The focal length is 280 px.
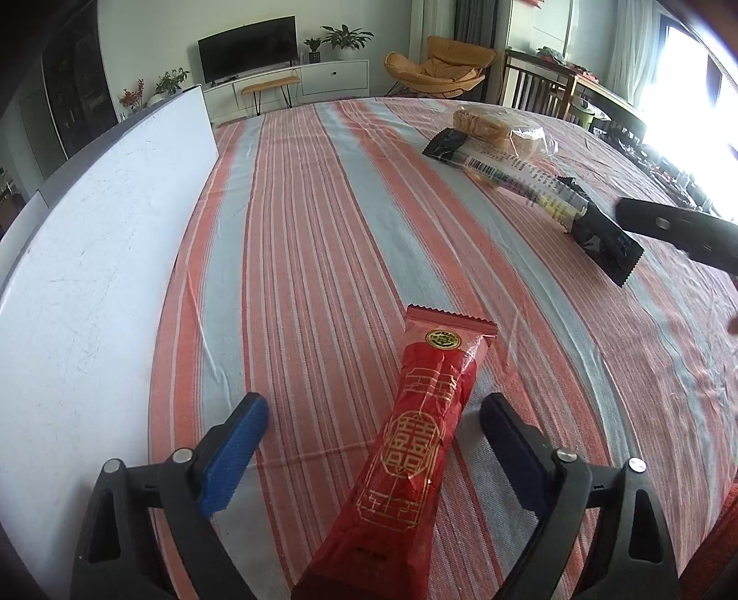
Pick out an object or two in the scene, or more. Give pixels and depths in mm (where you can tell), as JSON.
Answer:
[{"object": "long red snack packet", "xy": [412, 443], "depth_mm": 79}, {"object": "white board", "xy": [92, 258]}]

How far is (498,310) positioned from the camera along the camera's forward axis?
14.2 cm

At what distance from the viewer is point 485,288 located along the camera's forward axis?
0.492ft

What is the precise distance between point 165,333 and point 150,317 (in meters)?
0.014

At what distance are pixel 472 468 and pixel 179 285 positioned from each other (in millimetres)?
192

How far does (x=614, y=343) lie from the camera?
129 millimetres

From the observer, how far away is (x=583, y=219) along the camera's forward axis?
159mm

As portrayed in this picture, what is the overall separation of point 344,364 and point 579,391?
12.0cm

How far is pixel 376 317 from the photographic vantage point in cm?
13.9

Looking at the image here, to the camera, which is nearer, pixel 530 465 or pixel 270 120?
pixel 530 465

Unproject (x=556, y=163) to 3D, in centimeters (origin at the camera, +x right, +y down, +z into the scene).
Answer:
(23.6, -19.8, 26.8)

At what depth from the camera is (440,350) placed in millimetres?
102

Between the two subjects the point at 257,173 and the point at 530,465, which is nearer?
the point at 530,465

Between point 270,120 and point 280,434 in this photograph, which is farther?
point 270,120

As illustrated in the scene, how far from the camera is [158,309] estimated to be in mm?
137

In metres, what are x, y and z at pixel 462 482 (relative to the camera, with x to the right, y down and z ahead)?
(0.036, 0.066, 0.096)

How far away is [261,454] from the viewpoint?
0.101 meters

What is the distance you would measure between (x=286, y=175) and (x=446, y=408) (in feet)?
0.747
